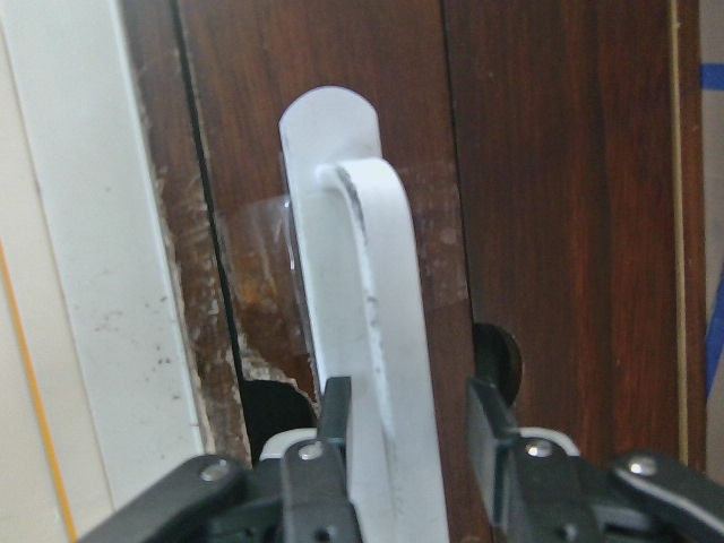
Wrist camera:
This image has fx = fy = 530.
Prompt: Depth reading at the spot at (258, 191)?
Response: 152 millimeters

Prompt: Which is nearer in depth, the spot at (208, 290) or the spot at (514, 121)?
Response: the spot at (208, 290)

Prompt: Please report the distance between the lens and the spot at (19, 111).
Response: 133 millimeters

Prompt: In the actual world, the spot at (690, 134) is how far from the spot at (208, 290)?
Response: 190 millimeters

